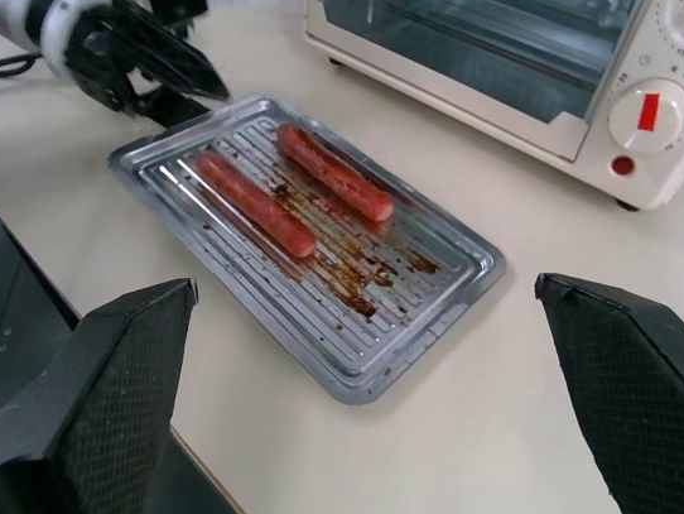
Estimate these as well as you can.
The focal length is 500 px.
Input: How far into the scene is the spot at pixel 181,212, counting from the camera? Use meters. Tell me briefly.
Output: The spot at pixel 181,212 sits 0.308 metres from the camera.
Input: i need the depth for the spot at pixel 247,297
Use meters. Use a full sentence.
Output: The camera depth at the spot at pixel 247,297 is 0.271 metres.
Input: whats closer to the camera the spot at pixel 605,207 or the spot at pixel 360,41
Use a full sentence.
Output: The nearer to the camera, of the spot at pixel 605,207 and the spot at pixel 360,41, is the spot at pixel 605,207.
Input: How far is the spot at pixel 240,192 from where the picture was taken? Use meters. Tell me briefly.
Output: The depth of the spot at pixel 240,192 is 0.314 metres.
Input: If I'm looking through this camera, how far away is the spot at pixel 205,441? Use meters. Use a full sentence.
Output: The camera sees the spot at pixel 205,441 at a depth of 0.230 metres.
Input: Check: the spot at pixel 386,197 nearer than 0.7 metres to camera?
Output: yes
